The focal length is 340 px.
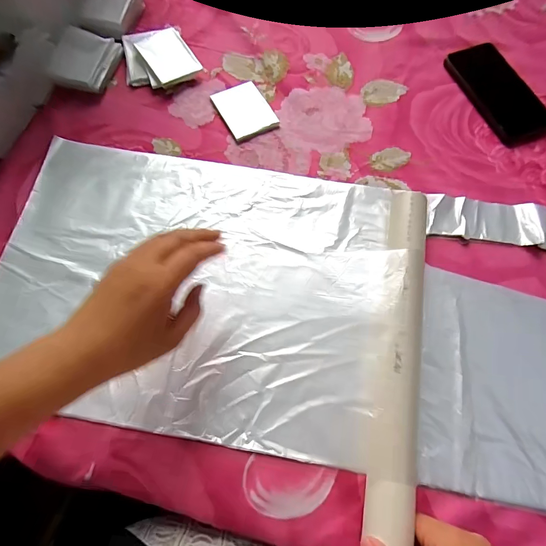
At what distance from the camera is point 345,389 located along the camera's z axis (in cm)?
32.0

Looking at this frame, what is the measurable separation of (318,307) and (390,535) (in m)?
0.20

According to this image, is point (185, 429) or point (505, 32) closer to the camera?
point (185, 429)

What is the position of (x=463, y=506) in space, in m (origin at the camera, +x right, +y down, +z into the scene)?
(0.166, 0.203, 0.296)

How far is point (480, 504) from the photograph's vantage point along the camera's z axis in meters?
0.30

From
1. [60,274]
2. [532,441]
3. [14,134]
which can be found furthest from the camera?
[14,134]

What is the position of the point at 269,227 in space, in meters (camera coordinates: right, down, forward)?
(-0.004, -0.052, 0.392)

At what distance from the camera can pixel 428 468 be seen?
12.00 inches

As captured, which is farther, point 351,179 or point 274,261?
point 351,179

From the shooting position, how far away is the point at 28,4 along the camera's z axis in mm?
402

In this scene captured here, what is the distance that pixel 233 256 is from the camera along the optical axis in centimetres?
38.0

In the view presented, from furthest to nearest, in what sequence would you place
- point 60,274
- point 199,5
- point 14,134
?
1. point 199,5
2. point 14,134
3. point 60,274

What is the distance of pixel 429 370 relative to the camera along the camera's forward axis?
339 mm

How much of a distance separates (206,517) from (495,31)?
717mm

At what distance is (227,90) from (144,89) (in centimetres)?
11.0

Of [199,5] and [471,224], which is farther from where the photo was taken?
[199,5]

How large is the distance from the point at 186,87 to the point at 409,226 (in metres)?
0.35

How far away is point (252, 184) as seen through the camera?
1.342 ft

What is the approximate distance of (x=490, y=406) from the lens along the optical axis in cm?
32.4

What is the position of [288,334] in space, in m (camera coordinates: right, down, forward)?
(0.016, 0.063, 0.349)

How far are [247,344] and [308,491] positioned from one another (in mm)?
141

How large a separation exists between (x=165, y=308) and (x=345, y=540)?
0.25 meters

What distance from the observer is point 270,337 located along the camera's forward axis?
1.144 feet
